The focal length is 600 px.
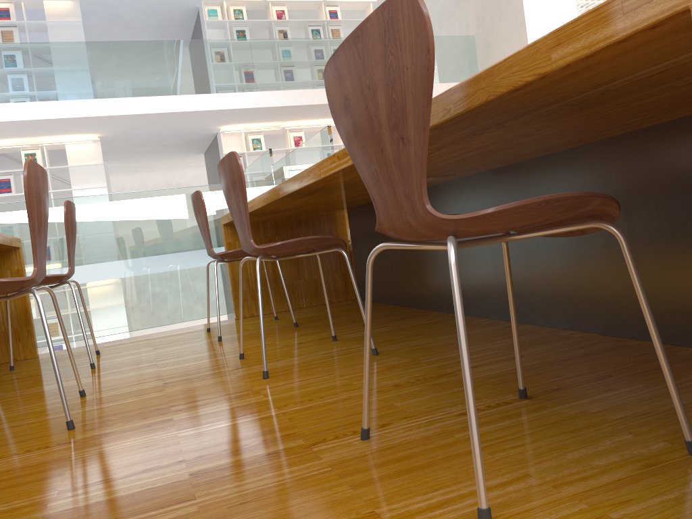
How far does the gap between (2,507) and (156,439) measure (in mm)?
334

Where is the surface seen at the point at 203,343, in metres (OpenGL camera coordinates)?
(-0.64, -0.38, -2.70)

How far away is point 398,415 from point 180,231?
2470 mm

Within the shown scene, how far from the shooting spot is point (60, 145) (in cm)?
857

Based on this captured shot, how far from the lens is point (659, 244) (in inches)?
60.0

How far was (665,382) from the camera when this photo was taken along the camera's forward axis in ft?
4.04

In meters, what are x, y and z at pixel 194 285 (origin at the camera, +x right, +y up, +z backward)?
(-0.87, -0.15, -3.46)

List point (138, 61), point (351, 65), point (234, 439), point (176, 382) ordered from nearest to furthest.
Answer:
1. point (351, 65)
2. point (234, 439)
3. point (176, 382)
4. point (138, 61)

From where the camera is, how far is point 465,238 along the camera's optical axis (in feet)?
7.83

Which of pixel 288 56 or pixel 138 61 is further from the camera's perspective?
pixel 288 56

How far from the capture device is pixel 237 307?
3502mm

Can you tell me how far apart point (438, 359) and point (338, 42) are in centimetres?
787

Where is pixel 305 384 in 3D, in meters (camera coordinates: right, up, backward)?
(-0.11, -0.34, -1.64)

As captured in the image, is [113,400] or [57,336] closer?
[113,400]

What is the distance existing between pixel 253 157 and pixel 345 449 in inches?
469

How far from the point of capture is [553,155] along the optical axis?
1841mm

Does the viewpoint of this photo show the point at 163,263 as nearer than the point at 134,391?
No

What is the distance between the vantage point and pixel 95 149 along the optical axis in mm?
8670

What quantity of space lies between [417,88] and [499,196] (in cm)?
142

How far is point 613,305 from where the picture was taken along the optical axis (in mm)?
1699

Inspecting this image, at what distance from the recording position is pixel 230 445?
47.8 inches

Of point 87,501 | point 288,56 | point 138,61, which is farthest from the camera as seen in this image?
point 288,56

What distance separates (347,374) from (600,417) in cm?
76
